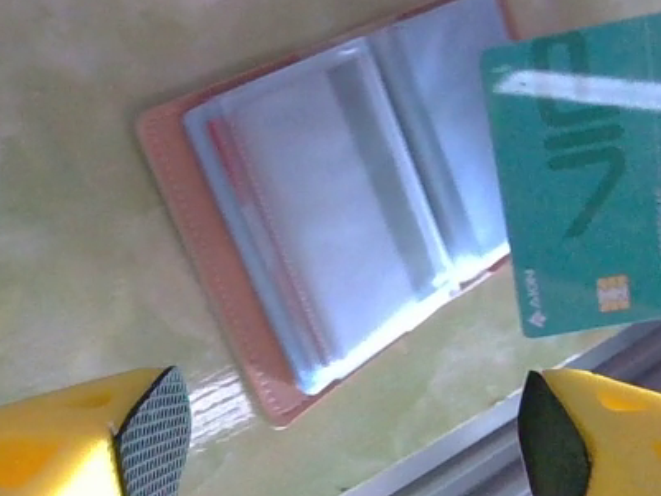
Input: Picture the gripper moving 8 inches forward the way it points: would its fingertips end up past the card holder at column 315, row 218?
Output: yes
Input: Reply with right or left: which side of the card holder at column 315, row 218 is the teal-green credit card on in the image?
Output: right
